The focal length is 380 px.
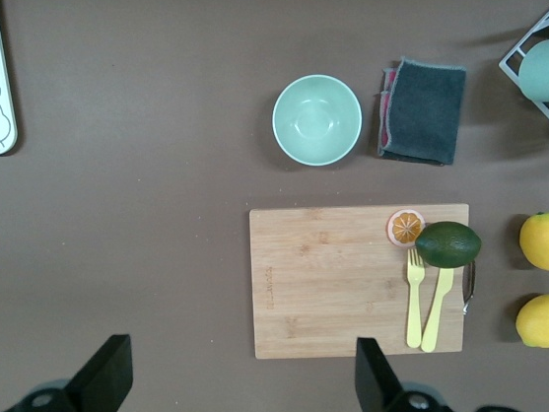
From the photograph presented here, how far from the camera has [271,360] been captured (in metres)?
0.617

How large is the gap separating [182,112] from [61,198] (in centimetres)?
23.1

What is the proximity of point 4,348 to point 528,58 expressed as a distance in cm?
90.0

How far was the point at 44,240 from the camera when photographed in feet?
1.940

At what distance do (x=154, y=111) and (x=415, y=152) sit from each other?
15.28 inches

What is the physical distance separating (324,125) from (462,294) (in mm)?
343

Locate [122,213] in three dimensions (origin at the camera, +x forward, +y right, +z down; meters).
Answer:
(0.587, -0.235, 0.011)

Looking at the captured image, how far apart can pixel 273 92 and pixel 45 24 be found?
347mm

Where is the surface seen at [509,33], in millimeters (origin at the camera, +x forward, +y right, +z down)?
(556, 343, -254)

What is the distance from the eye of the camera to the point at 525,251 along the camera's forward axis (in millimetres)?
571

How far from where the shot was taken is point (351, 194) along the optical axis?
584 millimetres

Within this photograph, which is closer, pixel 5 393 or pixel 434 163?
pixel 434 163

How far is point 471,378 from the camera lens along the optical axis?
2.043 feet

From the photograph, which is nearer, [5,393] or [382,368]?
[382,368]

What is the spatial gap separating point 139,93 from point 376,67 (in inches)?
13.86

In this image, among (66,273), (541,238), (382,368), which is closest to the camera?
(382,368)

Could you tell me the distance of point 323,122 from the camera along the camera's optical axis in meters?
0.557

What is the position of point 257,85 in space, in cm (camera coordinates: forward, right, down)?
(56.4, -2.5, -17.8)

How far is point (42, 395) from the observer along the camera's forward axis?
10.6 centimetres

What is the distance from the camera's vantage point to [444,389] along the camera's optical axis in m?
0.625

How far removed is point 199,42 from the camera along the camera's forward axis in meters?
0.556

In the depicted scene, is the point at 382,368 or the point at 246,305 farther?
the point at 246,305

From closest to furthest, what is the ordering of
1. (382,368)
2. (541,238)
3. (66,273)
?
(382,368)
(541,238)
(66,273)
